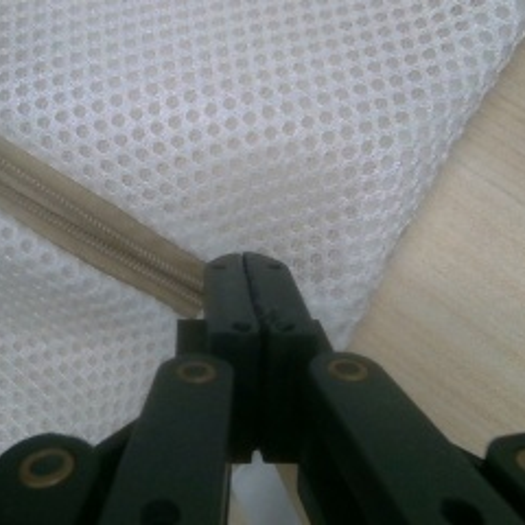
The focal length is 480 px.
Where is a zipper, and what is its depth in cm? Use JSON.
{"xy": [40, 195], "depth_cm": 11.6}
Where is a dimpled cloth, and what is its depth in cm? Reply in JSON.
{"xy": [254, 117], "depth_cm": 11.0}
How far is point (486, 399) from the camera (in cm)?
10.3
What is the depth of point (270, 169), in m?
0.109
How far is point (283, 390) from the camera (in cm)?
6.9
